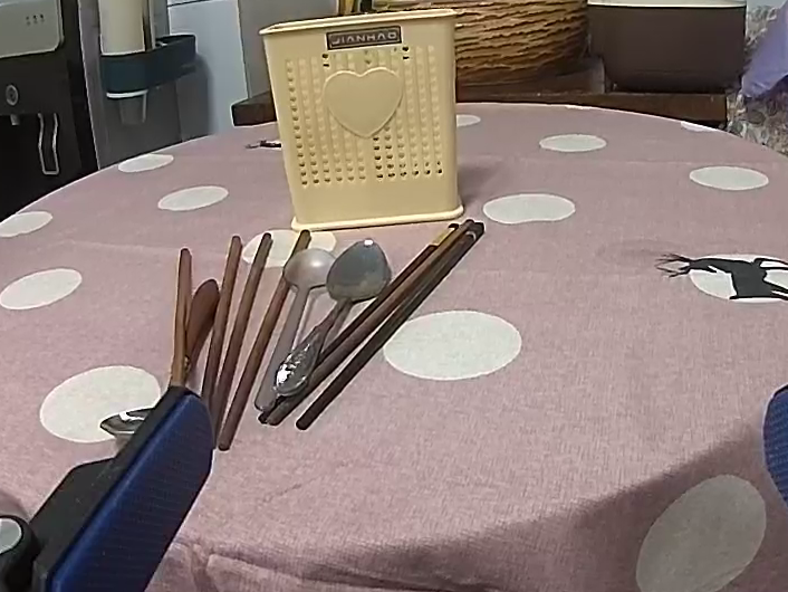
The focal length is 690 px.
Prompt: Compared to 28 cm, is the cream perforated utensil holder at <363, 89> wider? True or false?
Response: false

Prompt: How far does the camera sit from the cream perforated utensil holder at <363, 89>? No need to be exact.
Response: 49 cm

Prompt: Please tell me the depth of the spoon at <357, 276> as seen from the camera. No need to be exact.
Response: 41 cm

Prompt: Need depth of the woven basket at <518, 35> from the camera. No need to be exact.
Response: 104 cm

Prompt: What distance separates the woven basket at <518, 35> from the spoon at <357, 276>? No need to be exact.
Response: 70 cm

